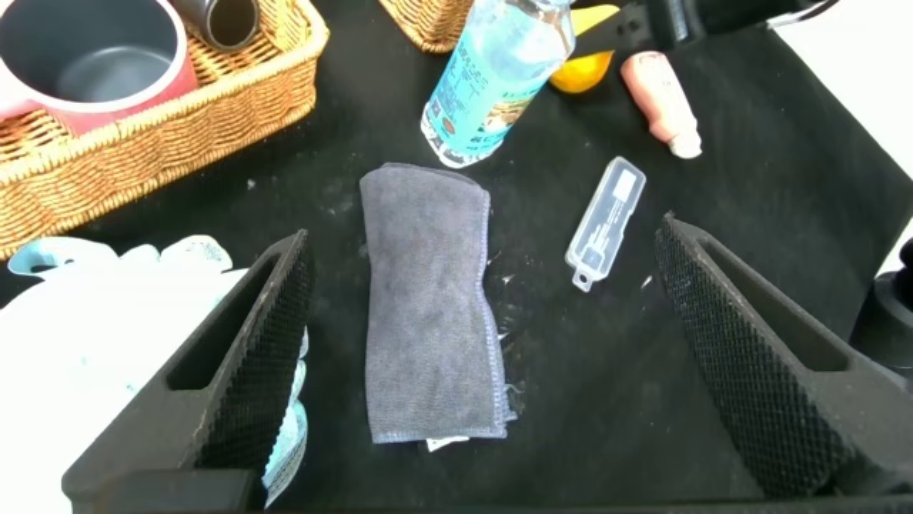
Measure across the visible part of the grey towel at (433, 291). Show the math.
True span ≈ 17.4 cm
Edges: (428, 168), (441, 438)
Span in the image = √((441 - 428)² + (438 - 168)²) = 270 px
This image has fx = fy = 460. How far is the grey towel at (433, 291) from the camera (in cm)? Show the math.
Depth = focal length × true span / span in the image = 460 × 17.4 / 270 = 29.6 cm
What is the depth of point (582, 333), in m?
0.35
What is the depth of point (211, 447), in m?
0.07
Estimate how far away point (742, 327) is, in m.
0.09
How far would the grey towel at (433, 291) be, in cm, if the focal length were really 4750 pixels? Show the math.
Depth = focal length × true span / span in the image = 4750 × 17.4 / 270 = 306.1 cm
